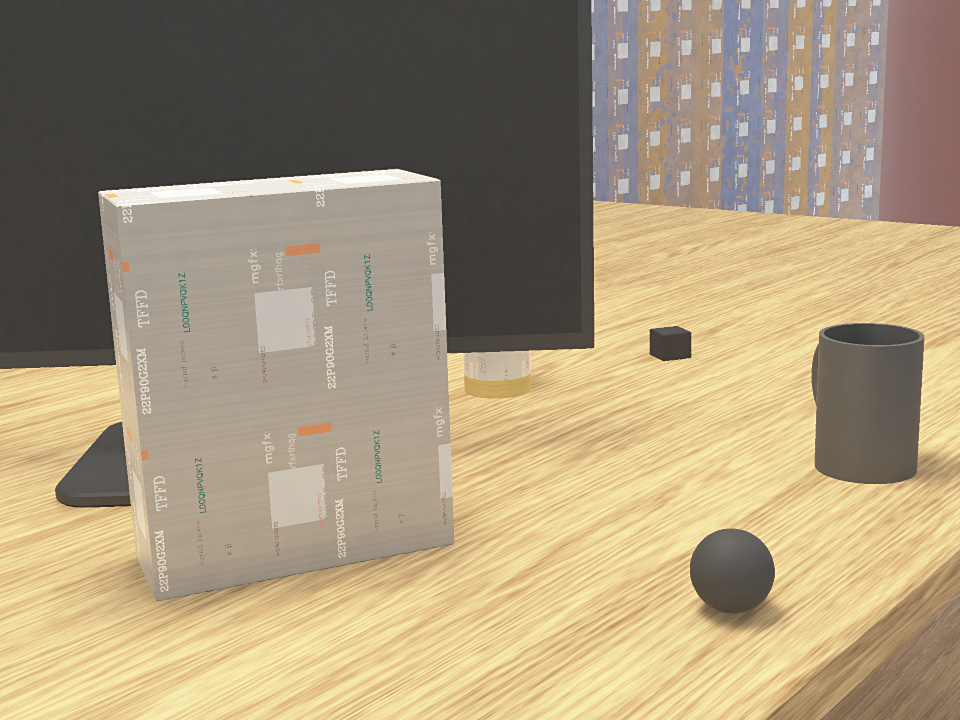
If I'm looking through this camera, how far away is the ball at [732, 570]?
=> about 25.1 in
Could you estimate how far the point at [546, 330] is from the camera?
=> about 35.3 in
Give me the range from the camera to the box at [280, 374].
=> about 27.3 in
Is the block at [670, 343] farther from the camera than the mug at [867, 402], or is it the other way around?
=> the block
The point at [435, 487] — depth?
=> about 29.4 in
